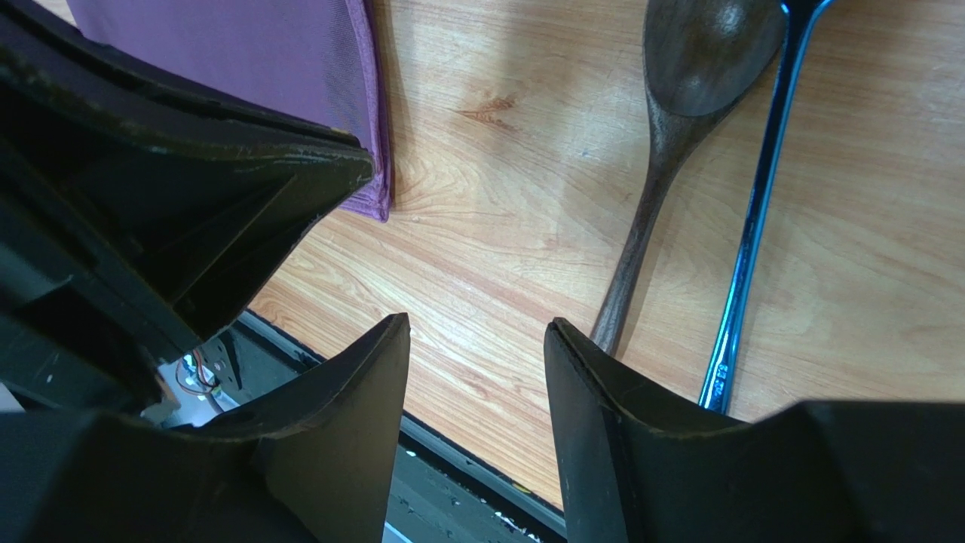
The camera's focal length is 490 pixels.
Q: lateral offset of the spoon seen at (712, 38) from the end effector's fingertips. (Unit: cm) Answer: 5.7 cm right
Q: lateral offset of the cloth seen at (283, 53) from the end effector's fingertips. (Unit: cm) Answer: 8.9 cm left
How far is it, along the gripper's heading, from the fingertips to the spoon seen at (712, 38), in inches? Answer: about 1.4 in
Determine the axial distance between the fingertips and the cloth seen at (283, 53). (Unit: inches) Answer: about 5.4 in
